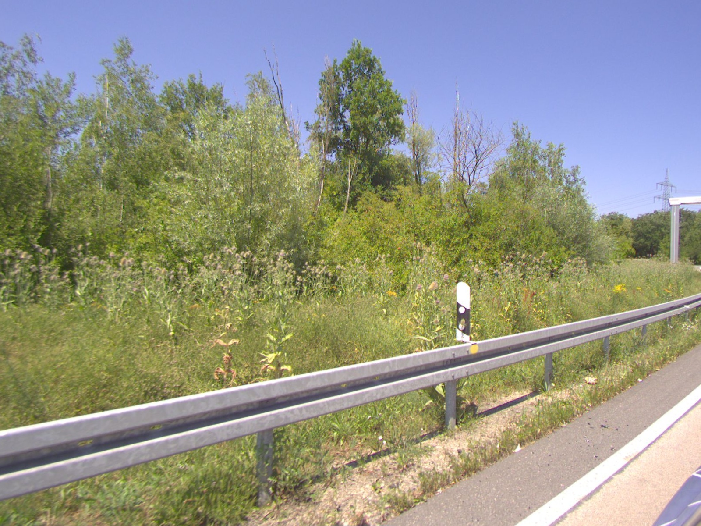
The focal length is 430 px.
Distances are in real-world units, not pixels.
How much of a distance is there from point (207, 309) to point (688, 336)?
887 centimetres

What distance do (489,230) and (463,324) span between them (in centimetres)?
1565

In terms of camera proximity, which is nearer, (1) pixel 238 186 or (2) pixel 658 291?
(1) pixel 238 186

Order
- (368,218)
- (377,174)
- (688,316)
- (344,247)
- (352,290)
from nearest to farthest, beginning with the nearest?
(352,290) → (688,316) → (344,247) → (368,218) → (377,174)

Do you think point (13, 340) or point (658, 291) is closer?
point (13, 340)

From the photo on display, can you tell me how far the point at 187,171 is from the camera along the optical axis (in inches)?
438

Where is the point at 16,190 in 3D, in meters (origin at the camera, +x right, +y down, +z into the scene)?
(-7.30, -1.52, 9.63)

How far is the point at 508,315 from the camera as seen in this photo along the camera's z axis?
7.68 meters

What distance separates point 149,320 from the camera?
584 cm

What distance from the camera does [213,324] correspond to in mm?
6221

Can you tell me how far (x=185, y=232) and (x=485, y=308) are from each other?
7436 millimetres

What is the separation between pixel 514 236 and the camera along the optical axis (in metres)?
23.3

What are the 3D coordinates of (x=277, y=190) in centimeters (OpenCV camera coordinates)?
(-169, -164, 1022)

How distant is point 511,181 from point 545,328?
25383 millimetres

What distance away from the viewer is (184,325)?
22.2 ft

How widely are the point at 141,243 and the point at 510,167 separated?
2998 centimetres

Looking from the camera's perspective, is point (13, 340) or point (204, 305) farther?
point (204, 305)

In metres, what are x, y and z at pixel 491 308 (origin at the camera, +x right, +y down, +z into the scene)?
(2.59, 0.81, 7.97)

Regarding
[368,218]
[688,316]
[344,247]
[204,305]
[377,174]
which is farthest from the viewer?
[377,174]

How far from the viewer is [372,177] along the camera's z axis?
76.6ft

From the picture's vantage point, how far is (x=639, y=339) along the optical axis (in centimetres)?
820

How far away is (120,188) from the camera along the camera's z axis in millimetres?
14933

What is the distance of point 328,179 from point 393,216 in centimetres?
657
